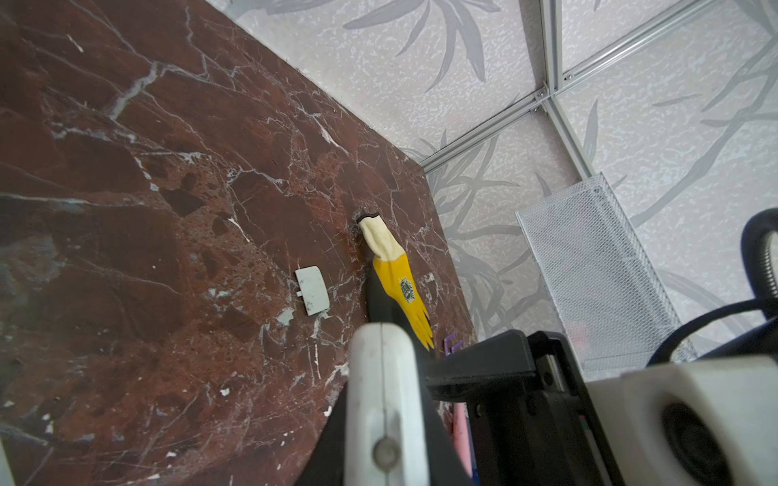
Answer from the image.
At full length, the small pale grey battery cover seen at (314, 296) measures close to 48 mm.
To fit around the small pale grey battery cover seen at (314, 296), the fingers should spread 34 mm.
The real-world distance between the yellow glove seen at (390, 262) and the small pale grey battery cover seen at (314, 296) is approximately 134 mm.
